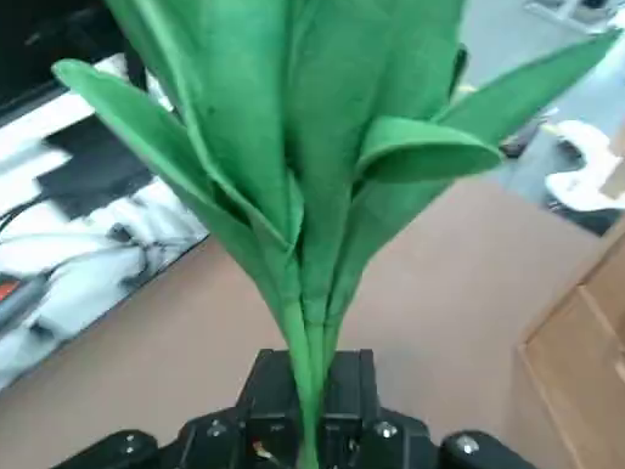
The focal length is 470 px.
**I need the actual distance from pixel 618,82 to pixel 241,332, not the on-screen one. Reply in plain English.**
Measured in 3D, the distance from pixel 618,82 to pixel 241,332 is 153.5 in.

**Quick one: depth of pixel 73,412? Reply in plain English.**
Pixel 73,412 appears at a camera distance of 20.7 in.

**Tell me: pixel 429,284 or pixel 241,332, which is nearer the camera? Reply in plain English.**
Between pixel 429,284 and pixel 241,332, the one that comes first in depth is pixel 241,332.

